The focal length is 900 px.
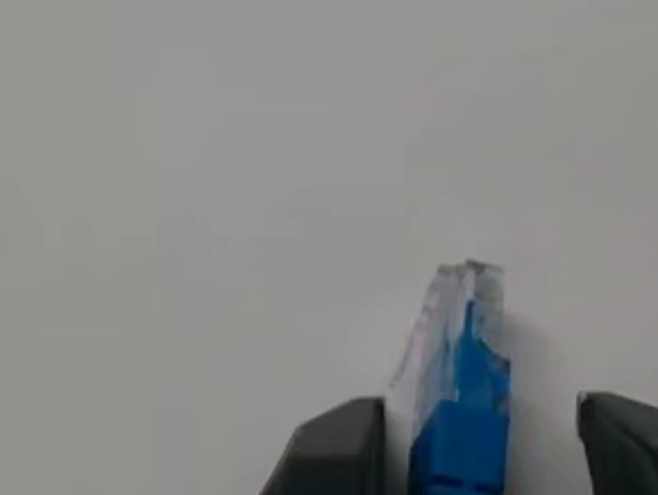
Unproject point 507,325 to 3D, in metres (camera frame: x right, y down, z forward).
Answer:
(0.023, 0.010, 0.113)

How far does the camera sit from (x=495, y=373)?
0.325 feet

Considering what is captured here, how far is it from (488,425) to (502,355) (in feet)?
0.066

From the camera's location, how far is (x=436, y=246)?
121mm

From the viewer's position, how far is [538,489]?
0.098m

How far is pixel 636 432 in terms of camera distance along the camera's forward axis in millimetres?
76

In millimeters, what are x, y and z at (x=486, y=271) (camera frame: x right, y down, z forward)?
(21, 3, 117)

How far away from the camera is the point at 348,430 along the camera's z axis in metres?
0.083

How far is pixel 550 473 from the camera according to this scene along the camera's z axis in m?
0.099

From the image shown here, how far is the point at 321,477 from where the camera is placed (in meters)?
0.073

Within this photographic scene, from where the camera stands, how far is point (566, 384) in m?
0.107
